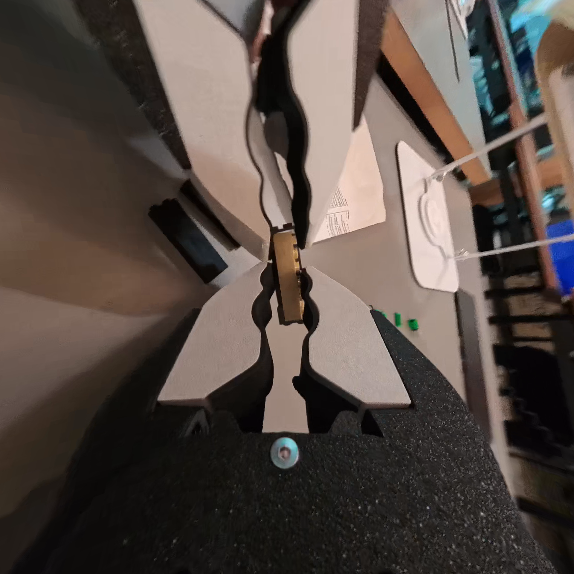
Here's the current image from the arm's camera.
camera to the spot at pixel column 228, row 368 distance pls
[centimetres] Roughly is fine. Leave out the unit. 7
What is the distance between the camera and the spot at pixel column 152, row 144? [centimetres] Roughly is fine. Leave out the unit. 14
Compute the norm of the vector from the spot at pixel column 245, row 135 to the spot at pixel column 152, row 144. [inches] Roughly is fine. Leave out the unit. 3
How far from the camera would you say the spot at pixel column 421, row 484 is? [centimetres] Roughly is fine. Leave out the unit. 5
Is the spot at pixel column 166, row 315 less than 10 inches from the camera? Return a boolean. true
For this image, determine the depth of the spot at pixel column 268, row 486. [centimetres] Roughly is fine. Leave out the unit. 4
